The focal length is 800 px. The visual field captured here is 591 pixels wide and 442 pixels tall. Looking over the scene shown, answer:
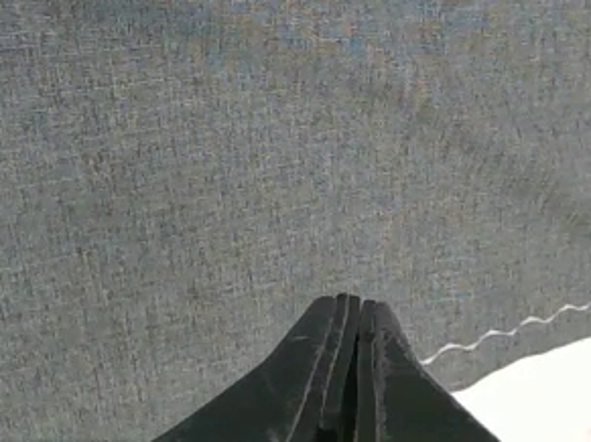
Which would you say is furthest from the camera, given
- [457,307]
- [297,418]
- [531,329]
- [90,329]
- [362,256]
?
[531,329]

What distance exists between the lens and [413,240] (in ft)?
1.027

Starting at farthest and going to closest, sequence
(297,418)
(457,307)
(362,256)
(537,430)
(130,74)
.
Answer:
(537,430)
(457,307)
(362,256)
(130,74)
(297,418)

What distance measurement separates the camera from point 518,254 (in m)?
0.339

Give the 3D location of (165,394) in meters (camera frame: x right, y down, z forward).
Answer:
(-0.046, 0.062, 0.289)

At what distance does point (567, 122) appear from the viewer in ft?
1.067

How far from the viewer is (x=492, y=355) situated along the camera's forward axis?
0.352 metres

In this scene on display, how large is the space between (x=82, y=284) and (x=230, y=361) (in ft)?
0.206

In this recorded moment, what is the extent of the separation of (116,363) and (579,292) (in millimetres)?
214

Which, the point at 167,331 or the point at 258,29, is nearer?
the point at 258,29

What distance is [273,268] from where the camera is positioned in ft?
0.953

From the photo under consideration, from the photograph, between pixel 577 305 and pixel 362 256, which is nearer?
pixel 362 256

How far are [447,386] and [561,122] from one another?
0.408ft

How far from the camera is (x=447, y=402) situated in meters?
0.093

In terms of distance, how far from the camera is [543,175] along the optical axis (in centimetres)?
33.0

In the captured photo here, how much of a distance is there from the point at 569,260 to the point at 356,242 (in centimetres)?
11.6

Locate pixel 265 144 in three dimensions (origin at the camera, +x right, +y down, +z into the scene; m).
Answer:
(-0.010, -0.026, 0.274)

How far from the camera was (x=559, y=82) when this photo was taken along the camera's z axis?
1.037ft

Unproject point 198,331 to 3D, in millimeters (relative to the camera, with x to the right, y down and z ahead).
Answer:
(-34, 39, 287)

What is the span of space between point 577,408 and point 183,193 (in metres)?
0.243

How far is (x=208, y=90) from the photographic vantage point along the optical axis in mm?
259

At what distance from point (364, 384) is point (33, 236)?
0.584ft

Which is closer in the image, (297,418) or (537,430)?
(297,418)
